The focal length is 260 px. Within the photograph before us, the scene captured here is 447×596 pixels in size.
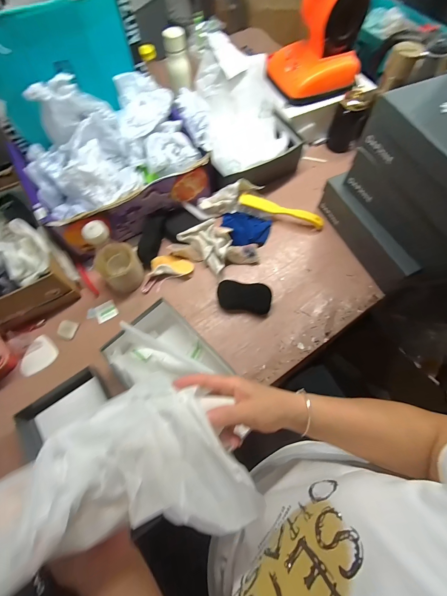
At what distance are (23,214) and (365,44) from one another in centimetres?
115.8

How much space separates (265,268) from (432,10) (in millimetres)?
1088

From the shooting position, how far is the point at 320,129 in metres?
0.804

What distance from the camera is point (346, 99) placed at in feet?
2.297

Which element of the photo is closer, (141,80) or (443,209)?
(443,209)

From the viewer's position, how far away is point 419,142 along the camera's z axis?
1.437ft

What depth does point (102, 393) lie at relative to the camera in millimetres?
520

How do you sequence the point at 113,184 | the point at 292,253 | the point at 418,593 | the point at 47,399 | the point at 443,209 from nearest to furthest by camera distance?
the point at 418,593 < the point at 443,209 < the point at 47,399 < the point at 113,184 < the point at 292,253

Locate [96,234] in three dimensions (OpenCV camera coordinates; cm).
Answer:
(-23.7, -11.9, 49.0)

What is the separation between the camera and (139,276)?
0.627 meters

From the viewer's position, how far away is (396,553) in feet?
0.613

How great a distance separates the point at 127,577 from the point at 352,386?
3.469ft

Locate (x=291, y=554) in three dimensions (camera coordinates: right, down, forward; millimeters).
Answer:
(62, 234, 240)

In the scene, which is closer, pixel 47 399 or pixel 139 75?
pixel 47 399

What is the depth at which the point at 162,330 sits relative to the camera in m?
0.592

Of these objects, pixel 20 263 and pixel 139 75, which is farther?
pixel 139 75

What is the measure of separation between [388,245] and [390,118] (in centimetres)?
23.6

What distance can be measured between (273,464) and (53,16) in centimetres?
91.8

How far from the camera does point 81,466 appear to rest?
22.8cm

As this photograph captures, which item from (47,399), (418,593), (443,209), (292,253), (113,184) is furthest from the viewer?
(292,253)

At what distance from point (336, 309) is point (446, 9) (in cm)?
107.8

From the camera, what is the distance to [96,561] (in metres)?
0.255

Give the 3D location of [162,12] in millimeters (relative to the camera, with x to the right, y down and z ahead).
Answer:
(-449, -2093, 1929)
